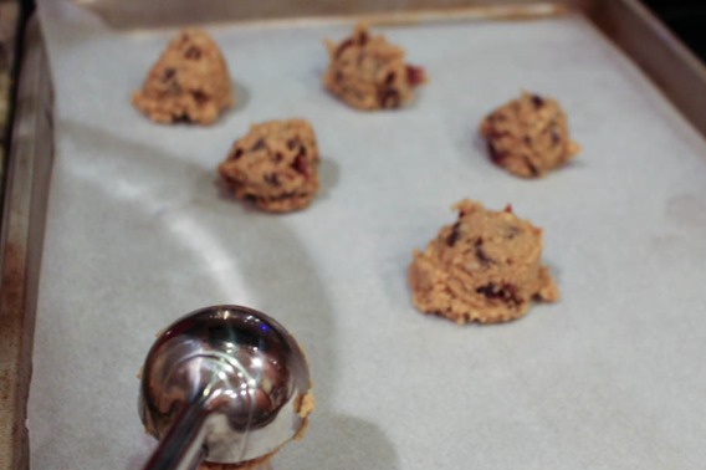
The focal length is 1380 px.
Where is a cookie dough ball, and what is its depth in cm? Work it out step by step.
Location: (481, 267)
Opposite edges: (409, 281), (540, 258)
Size in pixels = sqrt((540 - 409)^2 + (281 - 258)^2) = 133 px
Actual size: about 4.0 cm
Depth = focal length * actual size / size in pixels = 1380 * 4.0 / 133 = 41.5 cm
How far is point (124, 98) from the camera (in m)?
0.505
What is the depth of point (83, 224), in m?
0.438
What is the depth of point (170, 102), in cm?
49.1
